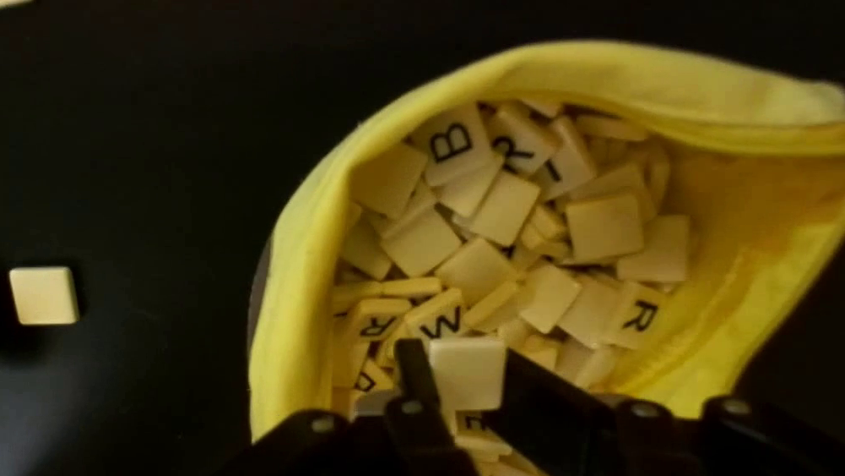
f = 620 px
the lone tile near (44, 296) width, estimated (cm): 2.0
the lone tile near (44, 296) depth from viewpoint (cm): 20.0
